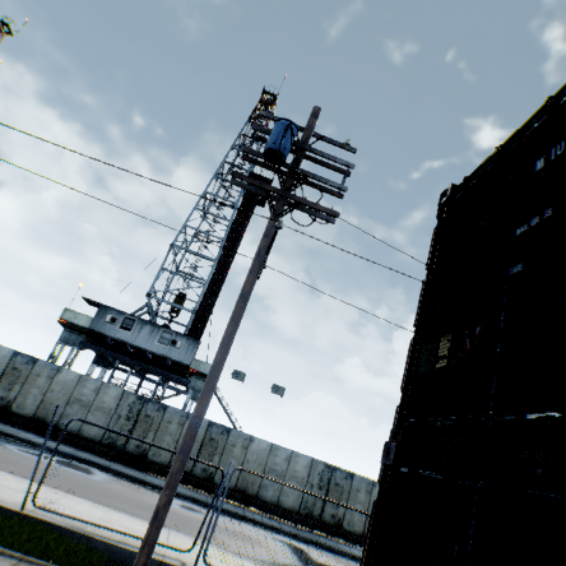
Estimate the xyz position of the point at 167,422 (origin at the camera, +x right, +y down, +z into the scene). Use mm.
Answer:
(-6253, 7555, 21656)

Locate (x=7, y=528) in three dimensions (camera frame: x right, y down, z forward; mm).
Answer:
(-4799, 4268, 6873)

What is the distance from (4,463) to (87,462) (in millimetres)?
5567

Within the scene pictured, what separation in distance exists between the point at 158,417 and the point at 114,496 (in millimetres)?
8164

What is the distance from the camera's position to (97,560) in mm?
7357

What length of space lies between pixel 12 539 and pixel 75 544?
1.46m

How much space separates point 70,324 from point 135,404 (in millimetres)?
8011

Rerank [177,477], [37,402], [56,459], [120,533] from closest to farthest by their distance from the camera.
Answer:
1. [177,477]
2. [120,533]
3. [56,459]
4. [37,402]

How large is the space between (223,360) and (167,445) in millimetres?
16847

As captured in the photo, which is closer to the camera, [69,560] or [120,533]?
[69,560]

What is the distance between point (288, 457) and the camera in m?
22.3

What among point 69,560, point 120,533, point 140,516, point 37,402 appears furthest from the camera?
point 37,402

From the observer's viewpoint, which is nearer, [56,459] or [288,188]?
[288,188]

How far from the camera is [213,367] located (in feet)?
22.6

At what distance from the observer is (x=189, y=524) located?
529 inches

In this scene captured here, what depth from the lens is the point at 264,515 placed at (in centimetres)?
2047

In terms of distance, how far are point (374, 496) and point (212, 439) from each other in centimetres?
951

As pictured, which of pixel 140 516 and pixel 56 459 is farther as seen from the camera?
pixel 56 459

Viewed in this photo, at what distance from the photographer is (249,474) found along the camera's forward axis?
21564 mm

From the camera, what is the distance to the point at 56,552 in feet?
22.9

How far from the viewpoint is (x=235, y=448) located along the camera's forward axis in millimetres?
21885

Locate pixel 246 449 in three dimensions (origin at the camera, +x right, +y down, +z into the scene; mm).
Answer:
(-2025, 9105, 21992)

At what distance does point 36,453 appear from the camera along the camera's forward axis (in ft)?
53.2
